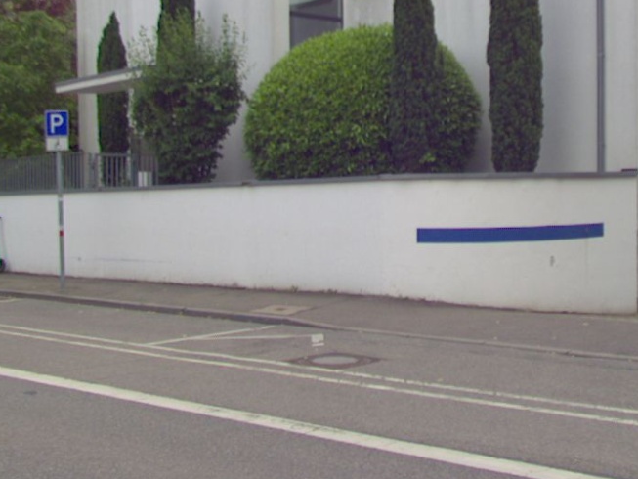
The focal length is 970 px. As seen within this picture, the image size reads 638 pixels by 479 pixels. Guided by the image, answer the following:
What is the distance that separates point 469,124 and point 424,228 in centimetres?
335

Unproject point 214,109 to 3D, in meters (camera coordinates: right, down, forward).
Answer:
(-1.72, -2.09, 16.21)

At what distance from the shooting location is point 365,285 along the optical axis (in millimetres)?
13490

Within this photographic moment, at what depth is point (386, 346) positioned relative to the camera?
10.6 meters

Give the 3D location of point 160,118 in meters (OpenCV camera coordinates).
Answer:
(-2.75, -2.06, 17.18)

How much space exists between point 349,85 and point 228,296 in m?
3.66

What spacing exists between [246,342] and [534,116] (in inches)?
240

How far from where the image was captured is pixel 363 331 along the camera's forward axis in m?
11.5

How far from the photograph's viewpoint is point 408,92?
14.5 meters

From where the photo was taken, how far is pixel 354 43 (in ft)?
51.4

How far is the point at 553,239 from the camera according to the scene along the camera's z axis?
13259 mm

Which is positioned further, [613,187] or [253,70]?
[253,70]

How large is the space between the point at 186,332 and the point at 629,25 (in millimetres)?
8034

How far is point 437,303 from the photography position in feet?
42.6

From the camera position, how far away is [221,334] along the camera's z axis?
11.9 m

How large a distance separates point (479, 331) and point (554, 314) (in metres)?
2.80

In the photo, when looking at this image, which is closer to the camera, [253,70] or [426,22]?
[426,22]

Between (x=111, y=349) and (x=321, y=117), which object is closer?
(x=111, y=349)

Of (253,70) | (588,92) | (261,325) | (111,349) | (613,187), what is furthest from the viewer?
(253,70)

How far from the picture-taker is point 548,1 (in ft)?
51.2

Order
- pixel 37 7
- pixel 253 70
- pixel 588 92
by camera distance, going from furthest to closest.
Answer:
pixel 37 7 > pixel 253 70 > pixel 588 92

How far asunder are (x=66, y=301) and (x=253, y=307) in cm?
395

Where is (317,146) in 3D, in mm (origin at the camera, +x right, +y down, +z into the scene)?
(-20, -1420, 15190)
